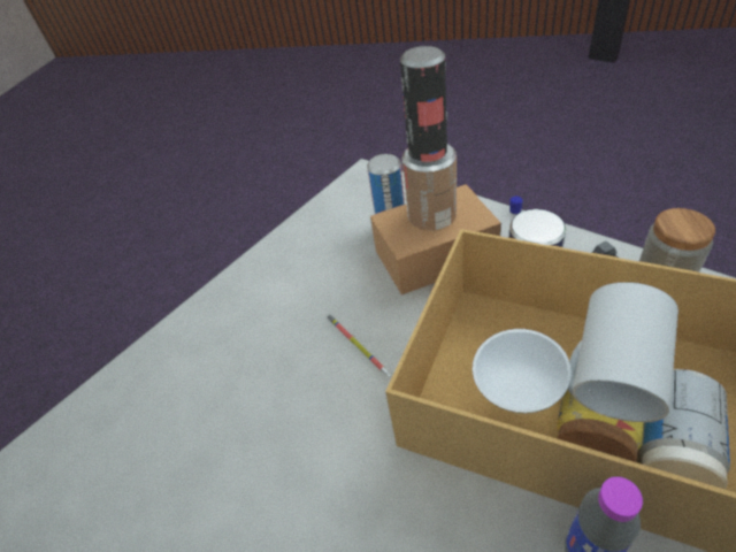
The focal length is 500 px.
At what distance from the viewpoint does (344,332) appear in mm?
709

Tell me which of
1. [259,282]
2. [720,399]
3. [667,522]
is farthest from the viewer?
[259,282]

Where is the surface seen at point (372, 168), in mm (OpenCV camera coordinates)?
(7, -163, 762)

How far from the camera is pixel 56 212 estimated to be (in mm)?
2312

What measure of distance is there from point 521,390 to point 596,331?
122mm

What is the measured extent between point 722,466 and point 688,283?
208 millimetres

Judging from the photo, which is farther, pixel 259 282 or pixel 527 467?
pixel 259 282

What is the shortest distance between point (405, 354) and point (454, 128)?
2069 mm

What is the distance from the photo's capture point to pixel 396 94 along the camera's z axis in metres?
2.721

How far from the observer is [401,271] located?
2.360ft

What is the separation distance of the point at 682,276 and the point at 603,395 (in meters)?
0.188

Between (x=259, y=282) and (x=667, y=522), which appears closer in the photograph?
(x=667, y=522)

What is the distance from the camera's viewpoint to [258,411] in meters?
0.647

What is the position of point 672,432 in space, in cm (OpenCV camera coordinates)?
(29.6, 15.3, 47.0)

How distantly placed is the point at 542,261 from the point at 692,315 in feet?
0.628

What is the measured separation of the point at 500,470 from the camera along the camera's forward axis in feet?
1.712

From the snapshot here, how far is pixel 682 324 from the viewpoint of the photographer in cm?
60.9

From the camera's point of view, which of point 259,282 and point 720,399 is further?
point 259,282

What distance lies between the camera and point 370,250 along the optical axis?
0.833m

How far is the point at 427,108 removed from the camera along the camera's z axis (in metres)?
0.602

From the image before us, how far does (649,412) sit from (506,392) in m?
0.145

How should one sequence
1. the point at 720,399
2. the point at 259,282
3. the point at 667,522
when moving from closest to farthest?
the point at 667,522 → the point at 720,399 → the point at 259,282

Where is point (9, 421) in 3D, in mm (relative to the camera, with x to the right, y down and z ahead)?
(-1051, 428, 1543)
